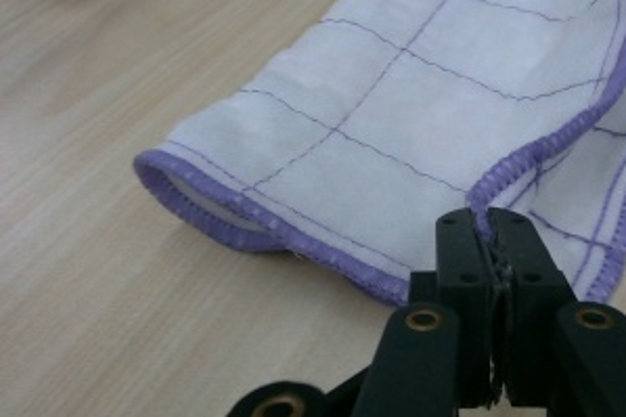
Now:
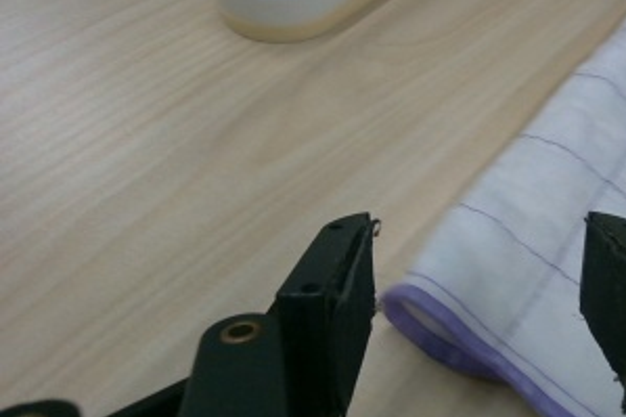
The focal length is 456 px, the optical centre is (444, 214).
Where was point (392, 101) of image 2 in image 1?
[200, 32]
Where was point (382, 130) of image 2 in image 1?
[187, 62]
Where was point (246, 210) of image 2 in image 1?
[29, 160]
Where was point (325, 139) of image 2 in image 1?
[123, 79]
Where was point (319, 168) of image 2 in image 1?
[115, 108]
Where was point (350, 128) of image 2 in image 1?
[152, 65]
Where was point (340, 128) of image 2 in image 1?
[140, 66]
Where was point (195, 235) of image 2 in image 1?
out of view
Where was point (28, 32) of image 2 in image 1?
out of view
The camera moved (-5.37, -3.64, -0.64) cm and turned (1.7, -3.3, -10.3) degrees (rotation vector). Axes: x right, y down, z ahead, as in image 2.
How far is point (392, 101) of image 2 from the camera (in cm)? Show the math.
Match in image 1: (200, 32)
Lens distortion: small
Corrected for the turn = (200, 32) rotated by (-1.7, 3.3, 10.3) degrees = (269, 15)
Parallax in x = 269 - 392 = -123 px
Pixels from centre = 269 - 444 = -175 px
Depth = (focal length * move right - pixels from centre * move ahead) / parallax = (456 * (-5.37) - (-175) * (-0.64)) / (-123) = (-2448.72 - 112) / (-123) = -2560.72 / (-123) = 20.8 cm
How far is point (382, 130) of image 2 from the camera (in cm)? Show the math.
Match in image 1: (187, 62)
Lens distortion: small
Corrected for the turn = (187, 62) rotated by (-1.7, 3.3, 10.3) degrees = (251, 41)
Parallax in x = 251 - 382 = -131 px
Pixels from centre = 251 - 444 = -193 px
Depth = (focal length * move right - pixels from centre * move ahead) / parallax = (456 * (-5.37) - (-193) * (-0.64)) / (-131) = (-2448.72 - 123.52) / (-131) = -2572.24 / (-131) = 19.6 cm
